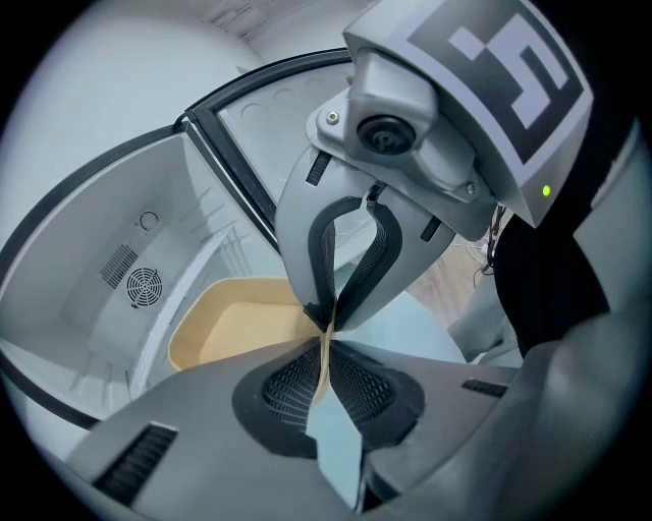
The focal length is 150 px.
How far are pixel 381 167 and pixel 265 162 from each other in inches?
9.29

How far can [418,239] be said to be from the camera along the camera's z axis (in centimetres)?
9.1

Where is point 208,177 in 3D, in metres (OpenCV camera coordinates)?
(-0.211, -0.149, 0.214)

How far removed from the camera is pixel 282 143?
0.219 meters

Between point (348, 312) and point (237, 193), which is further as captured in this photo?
point (237, 193)

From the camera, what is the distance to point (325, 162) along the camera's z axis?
0.259 feet

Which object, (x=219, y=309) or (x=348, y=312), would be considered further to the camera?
(x=219, y=309)

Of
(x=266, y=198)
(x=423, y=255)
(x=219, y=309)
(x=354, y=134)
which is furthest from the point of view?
(x=266, y=198)

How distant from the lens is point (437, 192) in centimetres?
7.1

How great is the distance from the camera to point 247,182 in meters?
0.232

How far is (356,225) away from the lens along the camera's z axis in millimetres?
412

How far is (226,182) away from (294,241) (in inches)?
9.27

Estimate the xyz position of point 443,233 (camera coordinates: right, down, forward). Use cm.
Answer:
(7.6, -1.8, 8.5)

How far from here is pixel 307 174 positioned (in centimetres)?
8.3

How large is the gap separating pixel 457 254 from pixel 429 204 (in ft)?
4.767

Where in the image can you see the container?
[229,327]

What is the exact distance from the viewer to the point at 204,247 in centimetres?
29.9

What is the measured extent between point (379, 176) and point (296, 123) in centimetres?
23.8
